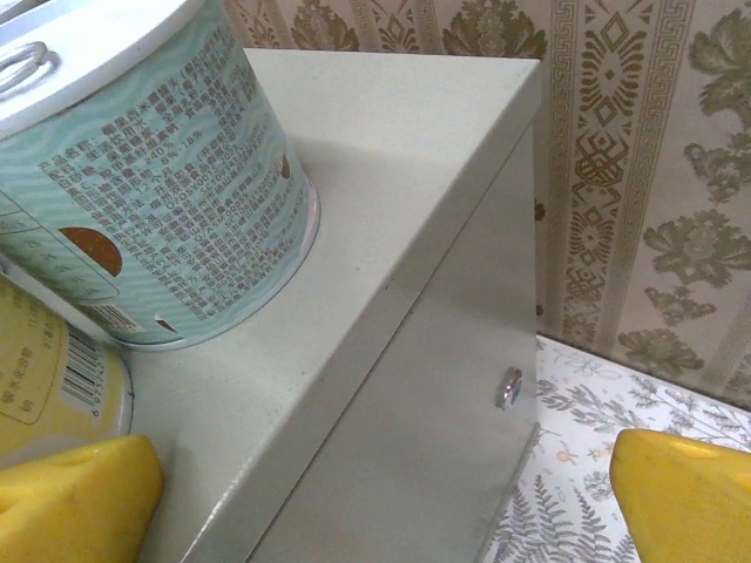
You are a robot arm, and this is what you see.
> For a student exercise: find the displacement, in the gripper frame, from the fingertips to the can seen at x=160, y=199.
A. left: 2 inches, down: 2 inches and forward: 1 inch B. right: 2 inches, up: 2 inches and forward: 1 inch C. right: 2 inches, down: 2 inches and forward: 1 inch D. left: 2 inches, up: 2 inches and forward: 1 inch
D.
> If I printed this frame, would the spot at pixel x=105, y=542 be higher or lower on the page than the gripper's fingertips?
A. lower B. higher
A.
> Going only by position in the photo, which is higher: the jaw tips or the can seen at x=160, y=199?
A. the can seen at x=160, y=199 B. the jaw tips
A.
